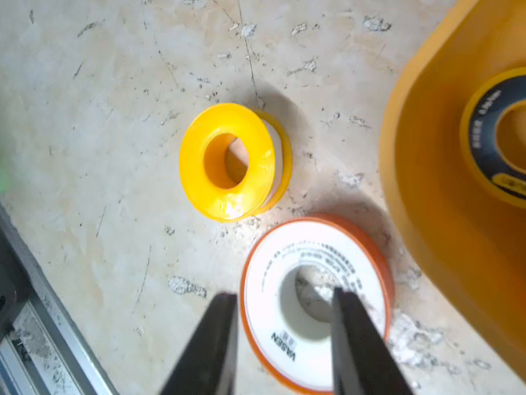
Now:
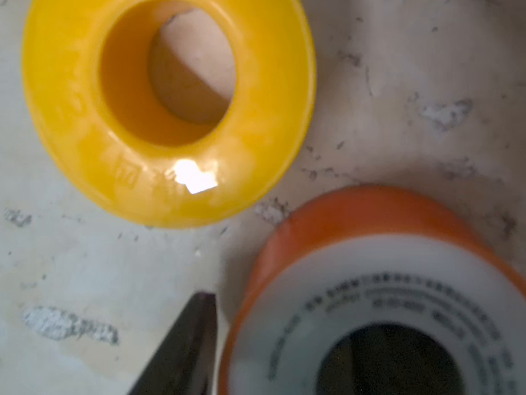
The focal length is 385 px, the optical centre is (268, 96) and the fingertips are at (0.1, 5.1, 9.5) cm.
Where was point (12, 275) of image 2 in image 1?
[164, 259]
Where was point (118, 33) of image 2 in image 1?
[210, 146]
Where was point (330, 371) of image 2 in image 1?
[285, 287]
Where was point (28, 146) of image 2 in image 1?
[175, 196]
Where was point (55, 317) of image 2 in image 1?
[180, 282]
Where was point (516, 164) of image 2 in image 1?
[387, 206]
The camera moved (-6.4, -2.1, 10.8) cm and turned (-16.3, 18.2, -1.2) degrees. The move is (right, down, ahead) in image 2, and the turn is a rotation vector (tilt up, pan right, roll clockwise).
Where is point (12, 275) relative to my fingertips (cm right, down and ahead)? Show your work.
Same point in image 1: (164, 259)
Lens distortion: small
Corrected for the turn = (164, 259) rotated by (16.3, -18.2, 1.2) degrees = (27, 151)
Disparity in y = 151 − 275 = -124 px
Pixels from centre = 151 − 96 = 55 px
Depth = (focal length × move down − pixels from centre × move ahead) / disparity = (385 × (-2.1) − 55 × 10.8) / (-124) = (-808.5 − 594) / (-124) = -1402.5 / (-124) = 11.3 cm
Right of the camera ≈ -7.6 cm
Down from the camera ≈ 4.9 cm
Offset = (right, down, depth) − fingertips = (-7.6, 4.9, 11.3) − (0.1, 5.1, 9.5) = (-7.7, -0.2, 1.8) cm
Is that point where the fingertips would close? no
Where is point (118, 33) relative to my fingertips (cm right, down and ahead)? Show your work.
Same point in image 1: (210, 146)
Lens distortion: small
Corrected for the turn = (210, 146) rotated by (16.3, -18.2, 1.2) degrees = (72, 31)
Disparity in x = 72 − 118 = -46 px
Pixels from centre = 72 − 268 = -196 px
Depth = (focal length × move right − pixels from centre × move ahead) / disparity = (385 × (-6.4) − (-196) × 10.8) / (-46) = (-2464 − (-2116.8)) / (-46) = -347.2 / (-46) = 7.5 cm
Right of the camera = (x − centre x) × depth / focal length = (118 − 268) × 7.5 / 385 = -2.9 cm
Down from the camera = (y − centre y) × depth / focal length = (33 − 96) × 7.5 / 385 = -1.2 cm
Offset = (right, down, depth) − fingertips = (-2.9, -1.2, 7.5) − (0.1, 5.1, 9.5) = (-3.0, -6.3, -2.0) cm
Is that point where the fingertips would close? no
